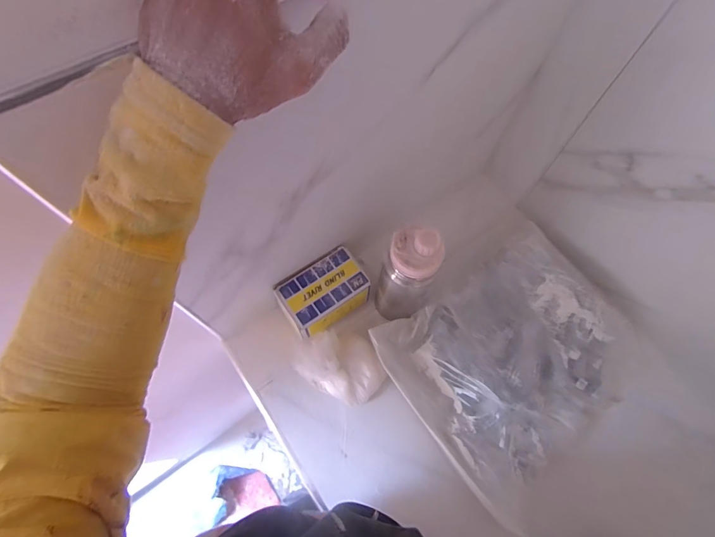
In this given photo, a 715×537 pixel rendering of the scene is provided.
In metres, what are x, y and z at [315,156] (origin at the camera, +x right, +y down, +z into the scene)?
(-0.048, -0.127, 0.430)

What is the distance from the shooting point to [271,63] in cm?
20.2

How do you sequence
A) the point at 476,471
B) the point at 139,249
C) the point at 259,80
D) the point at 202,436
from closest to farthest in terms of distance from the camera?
the point at 259,80 → the point at 139,249 → the point at 476,471 → the point at 202,436

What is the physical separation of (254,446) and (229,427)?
123 mm

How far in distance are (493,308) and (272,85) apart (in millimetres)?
550

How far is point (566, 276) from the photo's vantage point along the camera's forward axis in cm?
64.6

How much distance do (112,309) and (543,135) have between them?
66.9 cm

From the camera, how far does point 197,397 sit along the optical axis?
124.2 centimetres

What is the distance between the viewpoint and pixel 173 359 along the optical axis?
1123 millimetres

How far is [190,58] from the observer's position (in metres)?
0.197

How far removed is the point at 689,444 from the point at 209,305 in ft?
2.528

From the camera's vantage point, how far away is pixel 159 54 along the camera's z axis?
20.3 centimetres

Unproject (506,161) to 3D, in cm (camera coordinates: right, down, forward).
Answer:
(28.2, -20.2, 71.9)

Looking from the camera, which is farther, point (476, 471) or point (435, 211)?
point (435, 211)

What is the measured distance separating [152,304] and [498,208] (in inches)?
26.66

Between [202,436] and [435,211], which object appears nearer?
[435,211]

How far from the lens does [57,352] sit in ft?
0.783

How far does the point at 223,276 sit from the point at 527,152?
55.9 cm

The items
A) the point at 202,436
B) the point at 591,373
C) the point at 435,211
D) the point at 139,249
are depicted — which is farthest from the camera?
the point at 202,436

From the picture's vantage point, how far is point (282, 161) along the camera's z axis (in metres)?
0.410

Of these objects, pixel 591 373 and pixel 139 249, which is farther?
pixel 591 373

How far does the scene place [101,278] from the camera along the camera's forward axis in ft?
0.762

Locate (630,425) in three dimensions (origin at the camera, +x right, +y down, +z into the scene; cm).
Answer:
(46.9, 27.0, 65.1)
